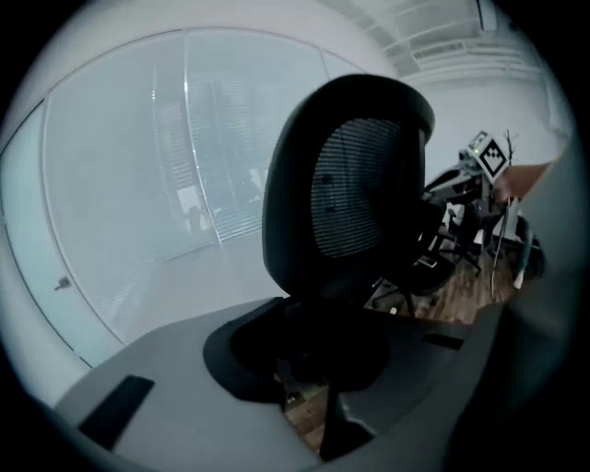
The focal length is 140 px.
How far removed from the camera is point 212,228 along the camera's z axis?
2.127 feet

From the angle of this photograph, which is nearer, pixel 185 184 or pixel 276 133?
pixel 185 184

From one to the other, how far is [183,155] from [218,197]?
0.27 m

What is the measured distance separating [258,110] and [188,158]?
0.46 m

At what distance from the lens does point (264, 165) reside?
715 millimetres

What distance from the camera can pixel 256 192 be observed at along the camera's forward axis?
0.73 metres

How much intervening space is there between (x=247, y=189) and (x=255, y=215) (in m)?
0.15

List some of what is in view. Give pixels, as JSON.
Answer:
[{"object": "backrest", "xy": [355, 194]}]

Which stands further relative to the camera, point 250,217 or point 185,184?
point 250,217

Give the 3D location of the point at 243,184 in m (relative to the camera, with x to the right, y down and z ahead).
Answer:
(-0.269, -0.260, 0.683)

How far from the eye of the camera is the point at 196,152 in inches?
20.43

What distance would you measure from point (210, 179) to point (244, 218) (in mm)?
264

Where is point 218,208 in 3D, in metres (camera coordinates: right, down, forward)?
(-0.384, -0.128, 0.644)

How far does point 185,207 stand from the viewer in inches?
21.92

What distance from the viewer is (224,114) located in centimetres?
53.0

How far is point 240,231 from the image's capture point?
2.402 feet

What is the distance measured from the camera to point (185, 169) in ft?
1.68

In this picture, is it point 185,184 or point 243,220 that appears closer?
point 185,184
